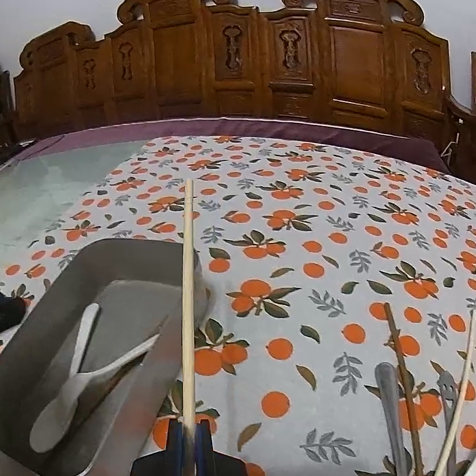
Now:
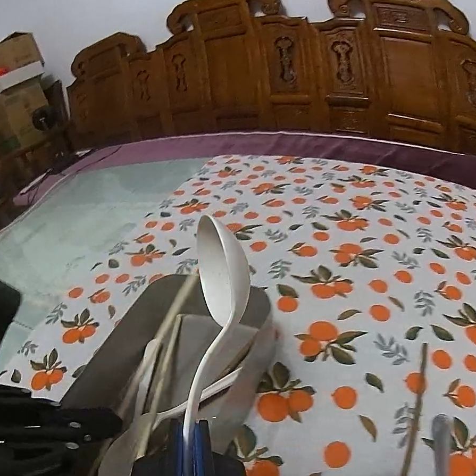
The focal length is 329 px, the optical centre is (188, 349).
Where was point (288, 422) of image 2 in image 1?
[222, 375]
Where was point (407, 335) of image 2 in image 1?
[342, 290]
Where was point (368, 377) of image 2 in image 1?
[304, 329]
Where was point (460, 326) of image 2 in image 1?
[398, 282]
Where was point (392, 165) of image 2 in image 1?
[332, 143]
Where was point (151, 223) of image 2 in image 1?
[87, 201]
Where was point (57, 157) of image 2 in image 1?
[1, 148]
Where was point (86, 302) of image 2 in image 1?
[23, 277]
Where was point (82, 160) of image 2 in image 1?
[25, 150]
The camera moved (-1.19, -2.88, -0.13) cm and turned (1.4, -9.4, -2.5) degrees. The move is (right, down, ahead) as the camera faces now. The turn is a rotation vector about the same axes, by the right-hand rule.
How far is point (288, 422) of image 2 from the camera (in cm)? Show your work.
In image 1: (222, 375)
Lens distortion: too large to triangulate
Depth by eye ≈ 24.2 cm
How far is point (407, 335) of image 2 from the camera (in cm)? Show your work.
In image 1: (342, 290)
Lens distortion: too large to triangulate
Depth by eye ≈ 25.4 cm
